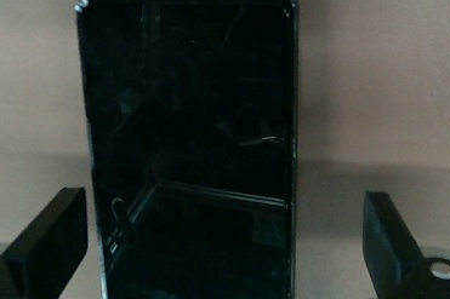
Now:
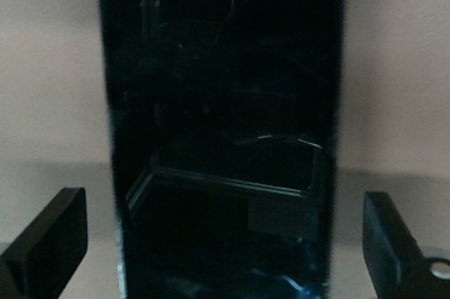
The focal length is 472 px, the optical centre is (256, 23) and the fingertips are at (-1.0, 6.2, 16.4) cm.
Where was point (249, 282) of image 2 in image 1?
[221, 292]
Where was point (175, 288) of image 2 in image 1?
out of view
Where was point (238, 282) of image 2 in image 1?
[212, 290]
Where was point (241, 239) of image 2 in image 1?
[214, 249]
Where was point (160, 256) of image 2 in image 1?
[139, 269]
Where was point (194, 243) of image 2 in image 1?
[170, 255]
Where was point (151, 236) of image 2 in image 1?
[130, 249]
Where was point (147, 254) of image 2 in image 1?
[126, 268]
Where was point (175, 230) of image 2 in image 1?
[152, 243]
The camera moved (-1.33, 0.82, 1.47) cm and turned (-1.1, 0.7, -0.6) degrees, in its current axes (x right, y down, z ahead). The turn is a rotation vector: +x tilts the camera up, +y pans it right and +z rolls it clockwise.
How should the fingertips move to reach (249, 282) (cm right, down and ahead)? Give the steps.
Same point in image 1: (221, 292)
Lens distortion: small
With the camera's turn undone = (221, 292) rotated by (1.1, -0.7, 0.6) degrees = (213, 280)
Disparity in x = 213 - 249 = -36 px
Pixels from centre = 213 - 256 = -43 px
Depth = (focal length * move right - pixels from centre * move ahead) / disparity = (472 * (-1.33) - (-43) * 1.47) / (-36) = (-627.76 - (-63.21)) / (-36) = -564.55 / (-36) = 15.7 cm
Right of the camera = (x - centre x) * depth / focal length = (249 - 256) * 15.7 / 472 = -0.2 cm
Down from the camera = (y - centre y) * depth / focal length = (282 - 23) * 15.7 / 472 = 8.6 cm
Offset = (right, down, depth) - fingertips = (-0.2, 8.6, 15.7) - (-1.0, 6.2, 16.4) = (0.8, 2.4, -0.7) cm
Between the fingers? no
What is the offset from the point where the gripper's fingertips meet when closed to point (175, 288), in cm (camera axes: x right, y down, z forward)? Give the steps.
Same point in image 1: out of view, so can't triangulate
Estimated depth: about 15.7 cm
Right of the camera = (x - centre x) * depth / focal length = (175 - 256) * 15.7 / 472 = -2.7 cm
Down from the camera = (y - centre y) * depth / focal length = (288 - 23) * 15.7 / 472 = 8.8 cm
Offset = (right, down, depth) - fingertips = (-2.7, 8.8, 15.7) - (-1.0, 6.2, 16.4) = (-1.7, 2.6, -0.7) cm
Between the fingers? no
